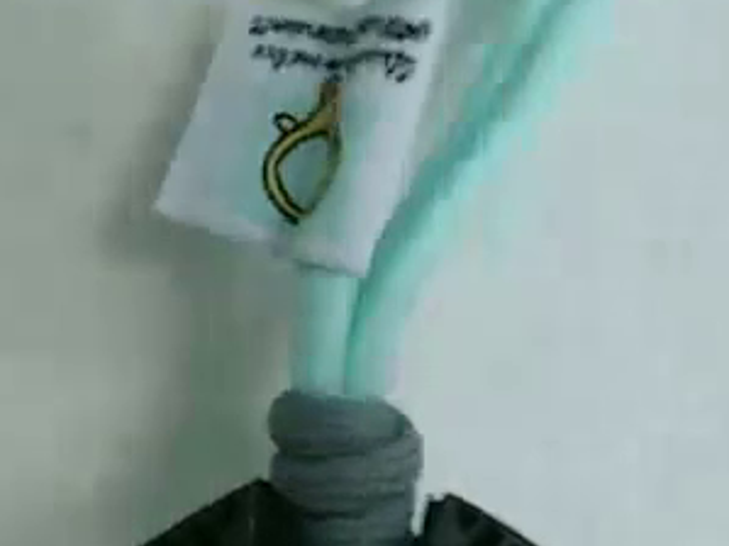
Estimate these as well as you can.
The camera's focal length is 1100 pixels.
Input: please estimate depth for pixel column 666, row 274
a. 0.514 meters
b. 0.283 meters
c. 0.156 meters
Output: c. 0.156 meters
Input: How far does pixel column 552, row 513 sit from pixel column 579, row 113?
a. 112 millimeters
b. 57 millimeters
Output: b. 57 millimeters
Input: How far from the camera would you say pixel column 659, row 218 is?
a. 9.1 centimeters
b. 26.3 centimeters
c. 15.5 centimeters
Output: c. 15.5 centimeters
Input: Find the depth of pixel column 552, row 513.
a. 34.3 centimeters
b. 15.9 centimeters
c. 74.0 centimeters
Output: b. 15.9 centimeters
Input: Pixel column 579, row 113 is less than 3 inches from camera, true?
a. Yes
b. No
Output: b. No
